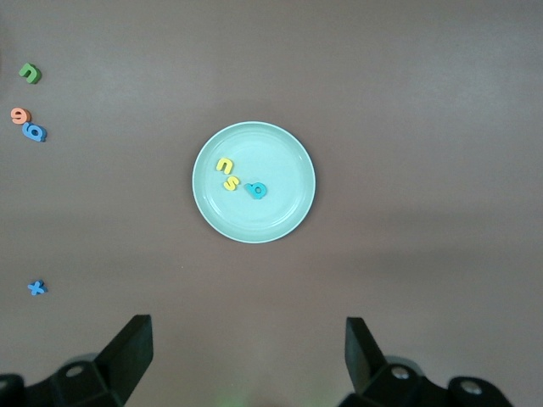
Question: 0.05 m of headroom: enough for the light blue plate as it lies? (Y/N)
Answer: Y

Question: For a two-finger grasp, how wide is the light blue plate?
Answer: about 0.198 m

